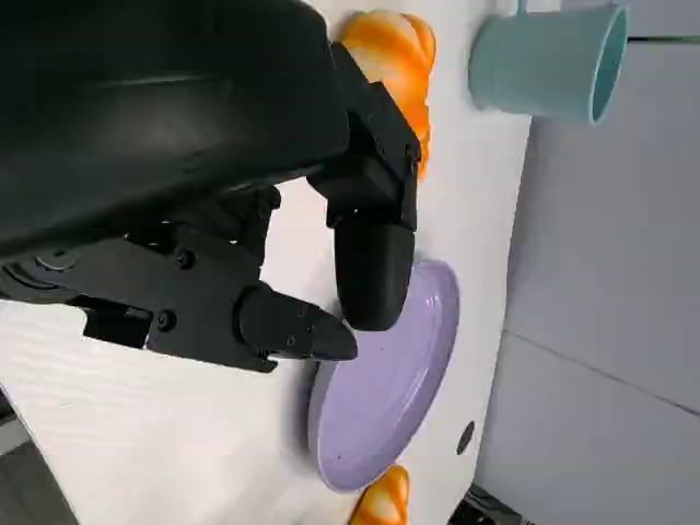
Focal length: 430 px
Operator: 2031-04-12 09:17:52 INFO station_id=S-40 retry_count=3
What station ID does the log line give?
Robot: The station ID is S-40.
Operator: Which sits further from the lens, point [576, 132] or point [138, 435]? Reply in plain English.
Robot: Probably point [576, 132].
Operator: Less than 20 cm between the lens and point [382, 362]? (Y/N)
Robot: N
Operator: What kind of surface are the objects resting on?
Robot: A white tabletop
Operator: Point [491, 345] closer than the plate at [384, 404]? (Y/N)
Robot: N
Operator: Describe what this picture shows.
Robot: A black robot gripper hovers over a purple plate on a white table, with orange and cream bread-like items and a light teal cup nearby.
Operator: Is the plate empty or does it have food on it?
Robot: It looks empty
